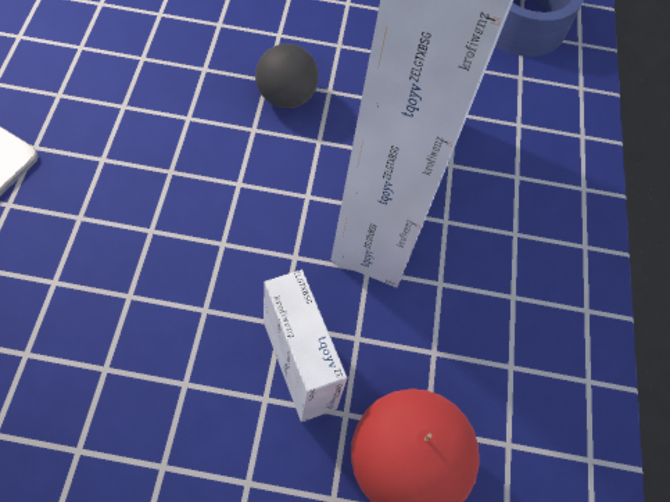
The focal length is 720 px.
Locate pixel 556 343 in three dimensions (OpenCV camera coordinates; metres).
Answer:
(0.174, 0.072, 0.569)

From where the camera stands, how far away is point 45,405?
508mm

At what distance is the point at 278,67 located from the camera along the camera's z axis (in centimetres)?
60.9

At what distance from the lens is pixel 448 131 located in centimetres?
40.2

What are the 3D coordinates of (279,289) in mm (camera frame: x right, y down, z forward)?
(-38, 26, 488)

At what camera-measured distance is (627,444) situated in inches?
21.10

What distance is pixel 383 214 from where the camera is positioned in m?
0.497

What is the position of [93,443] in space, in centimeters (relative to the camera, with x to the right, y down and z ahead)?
(-16.9, 13.4, 49.9)

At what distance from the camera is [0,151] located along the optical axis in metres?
0.595

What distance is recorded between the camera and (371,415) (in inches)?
18.44

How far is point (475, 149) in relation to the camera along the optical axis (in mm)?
653

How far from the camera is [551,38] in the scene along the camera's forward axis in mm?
698

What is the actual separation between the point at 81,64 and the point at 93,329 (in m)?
0.268
